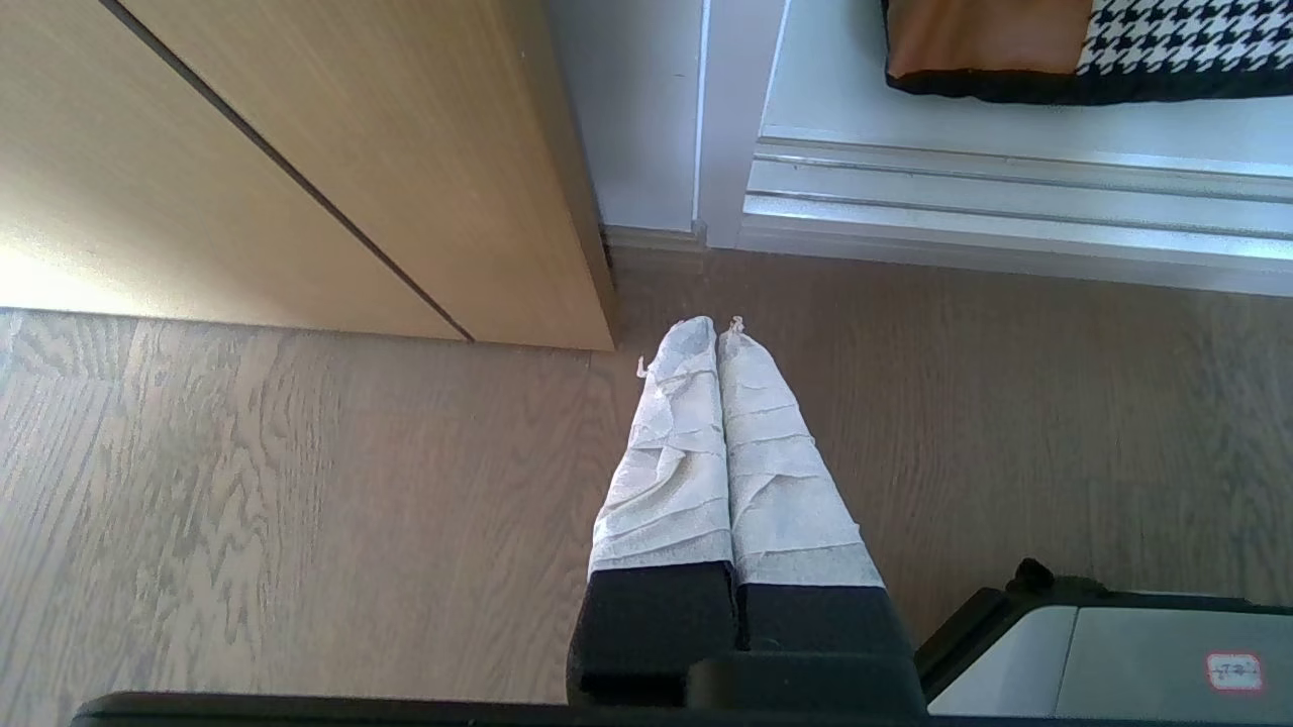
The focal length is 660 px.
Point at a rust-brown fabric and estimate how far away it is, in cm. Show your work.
Location: (950, 33)
Edges: (889, 38), (1083, 38)
Span in the image = 1083 - 889 = 194 px
Real span ≈ 17.3 cm
Distance from the camera = focal length × real span / span in the image = 660 × 17.3 / 194 = 58.9 cm
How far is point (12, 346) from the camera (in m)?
0.724
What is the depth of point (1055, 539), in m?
0.656
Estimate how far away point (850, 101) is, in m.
0.689
